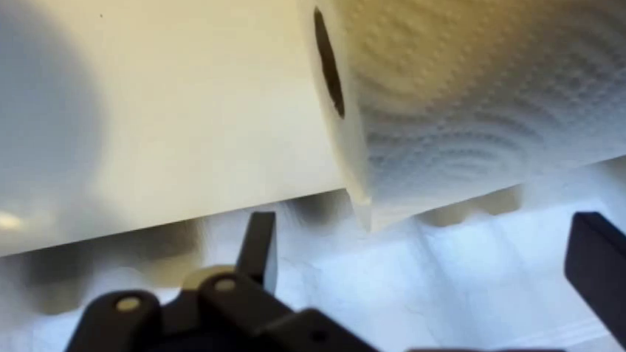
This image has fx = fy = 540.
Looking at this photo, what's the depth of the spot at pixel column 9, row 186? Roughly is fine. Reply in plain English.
The spot at pixel column 9, row 186 sits about 27 cm away.
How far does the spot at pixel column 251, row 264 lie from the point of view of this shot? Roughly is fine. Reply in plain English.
The depth is 13 cm.
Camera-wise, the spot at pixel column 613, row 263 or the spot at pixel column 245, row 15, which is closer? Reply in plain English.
Pretty sure it's the spot at pixel column 613, row 263.
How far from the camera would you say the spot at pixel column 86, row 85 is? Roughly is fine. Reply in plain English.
The spot at pixel column 86, row 85 sits about 24 cm away.
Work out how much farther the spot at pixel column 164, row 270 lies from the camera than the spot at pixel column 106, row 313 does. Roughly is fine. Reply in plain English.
21 cm more distance.
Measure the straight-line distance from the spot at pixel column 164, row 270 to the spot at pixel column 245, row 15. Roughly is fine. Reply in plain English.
Straight line: 16 cm.
